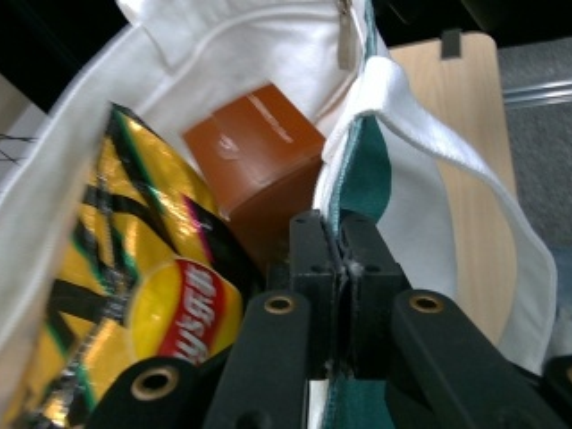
[INFO] the chips packet near (133, 269) depth value (cm): 17.9
[INFO] pixel (143, 392) depth value (cm): 5.6
[INFO] pixel (156, 197) depth value (cm): 19.3
[INFO] pixel (269, 315) depth value (cm): 6.9
[INFO] pixel (77, 49) depth value (cm): 127.4
